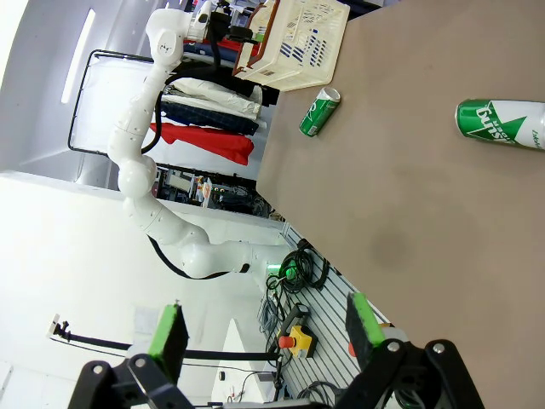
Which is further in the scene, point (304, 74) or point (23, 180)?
point (23, 180)

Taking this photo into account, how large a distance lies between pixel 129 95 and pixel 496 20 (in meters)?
2.81

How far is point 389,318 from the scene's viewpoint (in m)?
0.44

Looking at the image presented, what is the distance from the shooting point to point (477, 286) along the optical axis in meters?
0.31

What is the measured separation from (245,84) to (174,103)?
507 millimetres

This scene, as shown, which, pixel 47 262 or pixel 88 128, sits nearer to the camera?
pixel 47 262

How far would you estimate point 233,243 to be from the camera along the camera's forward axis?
106.3 centimetres

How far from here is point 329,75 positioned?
75.1 centimetres

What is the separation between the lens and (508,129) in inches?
10.03

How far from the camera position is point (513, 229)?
0.912 feet

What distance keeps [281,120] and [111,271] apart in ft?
5.49

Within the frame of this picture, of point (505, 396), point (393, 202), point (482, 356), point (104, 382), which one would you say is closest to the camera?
point (104, 382)

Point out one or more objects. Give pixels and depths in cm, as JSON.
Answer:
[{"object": "green can", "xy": [502, 119], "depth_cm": 25.8}]

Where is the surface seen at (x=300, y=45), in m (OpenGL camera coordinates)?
(0.071, 0.423, -0.706)

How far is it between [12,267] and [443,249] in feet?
8.46

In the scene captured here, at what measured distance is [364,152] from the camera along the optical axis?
0.59m

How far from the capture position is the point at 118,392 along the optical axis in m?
0.08

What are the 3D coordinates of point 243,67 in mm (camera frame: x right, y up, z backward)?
(-90, 447, -887)
